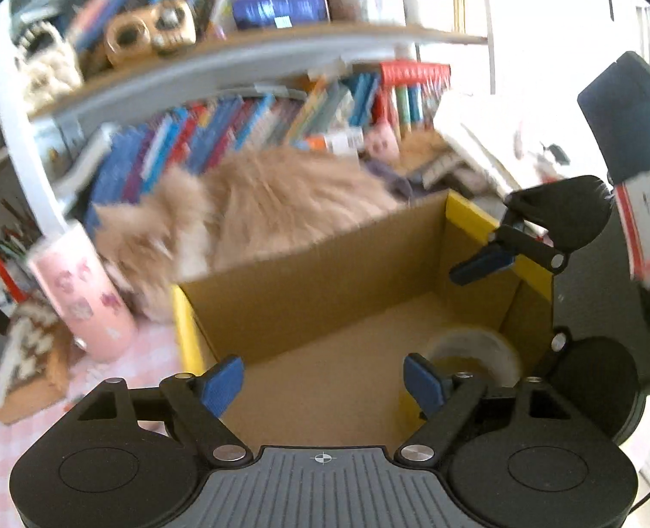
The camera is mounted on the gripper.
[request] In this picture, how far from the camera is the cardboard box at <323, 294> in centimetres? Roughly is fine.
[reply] 26cm
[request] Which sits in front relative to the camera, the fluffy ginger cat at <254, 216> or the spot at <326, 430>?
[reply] the spot at <326, 430>
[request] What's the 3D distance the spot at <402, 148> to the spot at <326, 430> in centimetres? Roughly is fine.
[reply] 55cm
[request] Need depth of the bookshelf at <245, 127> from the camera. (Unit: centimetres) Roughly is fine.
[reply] 52cm
